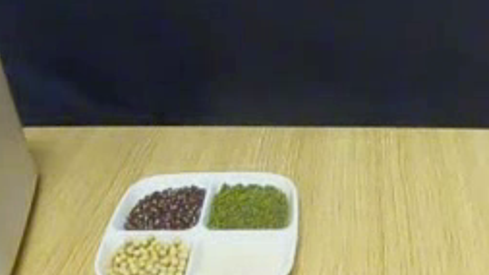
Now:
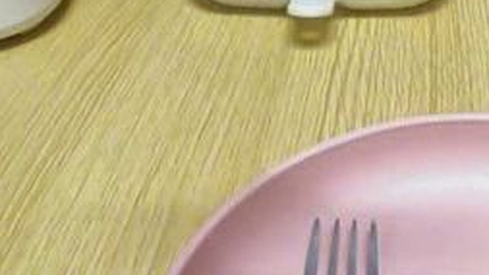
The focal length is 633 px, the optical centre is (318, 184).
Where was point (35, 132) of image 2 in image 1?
out of view
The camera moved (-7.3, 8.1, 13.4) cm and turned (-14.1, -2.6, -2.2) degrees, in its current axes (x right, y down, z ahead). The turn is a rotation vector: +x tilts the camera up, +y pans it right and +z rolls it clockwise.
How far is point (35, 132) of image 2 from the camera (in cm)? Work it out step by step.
In image 1: out of view, so can't triangulate
Estimated depth: about 26.0 cm
